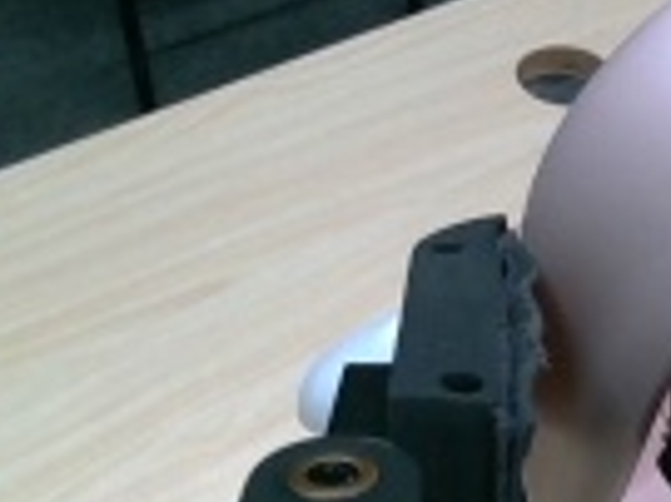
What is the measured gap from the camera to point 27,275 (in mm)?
459

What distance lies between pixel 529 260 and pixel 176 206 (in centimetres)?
39.4

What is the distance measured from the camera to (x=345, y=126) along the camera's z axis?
51.5 centimetres

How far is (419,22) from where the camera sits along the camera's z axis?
57.4 centimetres

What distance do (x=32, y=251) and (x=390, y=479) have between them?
41.9cm

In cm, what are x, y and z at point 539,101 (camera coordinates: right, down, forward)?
(10.1, -7.3, 52.4)

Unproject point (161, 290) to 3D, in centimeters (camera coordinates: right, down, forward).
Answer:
(-6.8, 1.6, 44.9)

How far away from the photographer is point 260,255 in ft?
1.508

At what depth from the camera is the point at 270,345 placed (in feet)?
1.401

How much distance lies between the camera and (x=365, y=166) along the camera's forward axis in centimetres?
49.6

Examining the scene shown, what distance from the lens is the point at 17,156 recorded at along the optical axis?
1475mm

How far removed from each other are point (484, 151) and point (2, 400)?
230mm

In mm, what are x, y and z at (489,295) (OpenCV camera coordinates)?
(13, 4, 91)

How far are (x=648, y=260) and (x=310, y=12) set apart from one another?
1.638m

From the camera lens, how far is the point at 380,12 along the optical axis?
5.513ft

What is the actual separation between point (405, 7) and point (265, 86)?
1193 mm

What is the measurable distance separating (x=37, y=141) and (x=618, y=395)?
1.469 meters

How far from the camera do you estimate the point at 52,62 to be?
161.0cm
